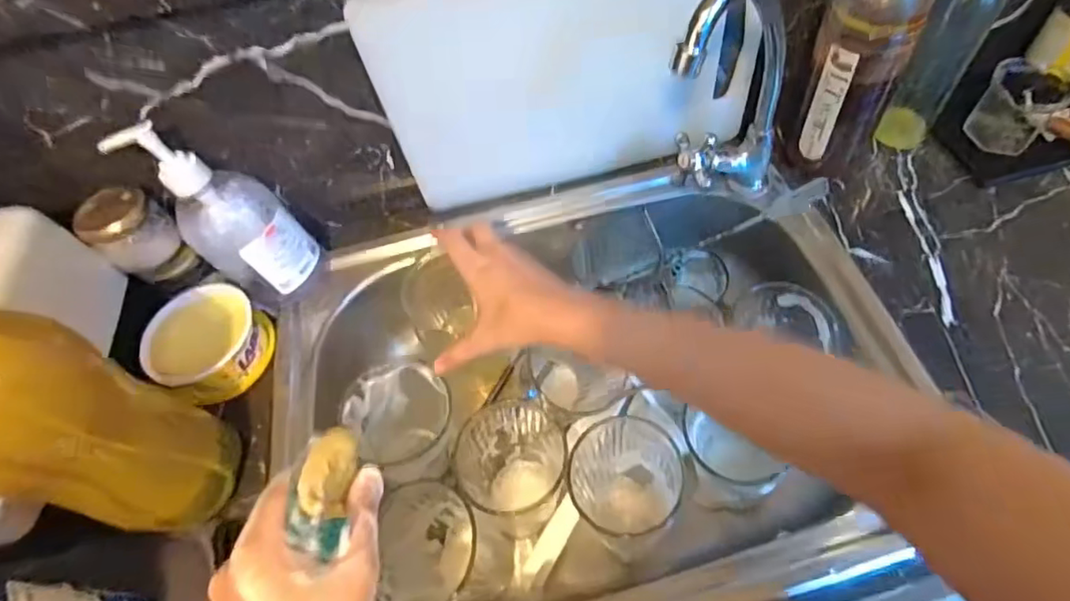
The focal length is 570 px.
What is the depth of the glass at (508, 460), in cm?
51.5
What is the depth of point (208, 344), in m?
0.47
